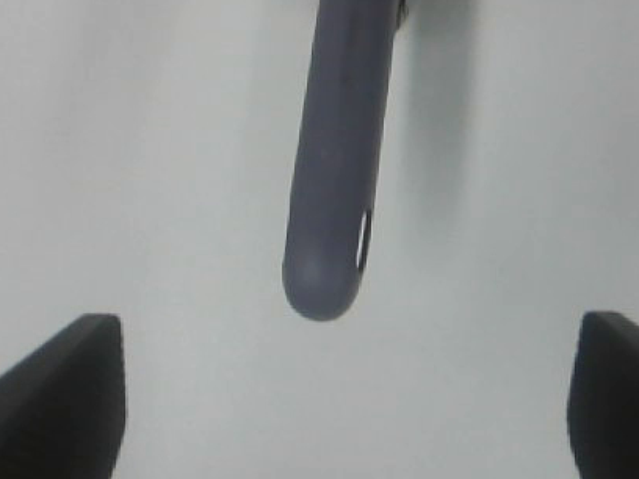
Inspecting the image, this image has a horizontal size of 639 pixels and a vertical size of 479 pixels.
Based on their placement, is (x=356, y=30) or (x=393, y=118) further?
(x=393, y=118)

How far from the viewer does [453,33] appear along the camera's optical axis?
1.261 feet

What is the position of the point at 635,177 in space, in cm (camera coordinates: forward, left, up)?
(37.6, -15.3, 3.0)

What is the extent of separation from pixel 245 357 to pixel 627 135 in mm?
219

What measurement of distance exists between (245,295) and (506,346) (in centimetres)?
13.2

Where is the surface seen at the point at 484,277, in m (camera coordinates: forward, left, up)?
(0.387, -0.081, -0.019)

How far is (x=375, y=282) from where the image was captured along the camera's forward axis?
0.393 m

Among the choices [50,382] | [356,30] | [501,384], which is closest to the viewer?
[50,382]

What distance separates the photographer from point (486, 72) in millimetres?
383

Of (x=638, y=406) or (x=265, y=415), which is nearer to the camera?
(x=638, y=406)

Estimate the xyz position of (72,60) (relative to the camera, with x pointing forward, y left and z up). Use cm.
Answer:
(40.8, 12.8, 9.4)

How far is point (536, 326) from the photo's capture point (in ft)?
1.263

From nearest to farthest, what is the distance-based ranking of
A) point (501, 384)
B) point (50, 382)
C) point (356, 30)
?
1. point (50, 382)
2. point (356, 30)
3. point (501, 384)

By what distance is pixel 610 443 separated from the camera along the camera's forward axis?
108 mm

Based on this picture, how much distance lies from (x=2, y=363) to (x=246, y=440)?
0.132 metres

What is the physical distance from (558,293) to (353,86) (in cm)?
18.0

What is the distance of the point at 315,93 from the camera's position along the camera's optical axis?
26.3 cm

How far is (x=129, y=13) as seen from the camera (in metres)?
0.403

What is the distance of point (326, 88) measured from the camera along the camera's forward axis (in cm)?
26.1

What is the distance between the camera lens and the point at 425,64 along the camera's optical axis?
38.6 cm

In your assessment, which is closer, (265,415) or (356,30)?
(356,30)

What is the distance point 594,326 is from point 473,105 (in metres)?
0.286

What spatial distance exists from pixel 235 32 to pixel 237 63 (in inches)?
0.64
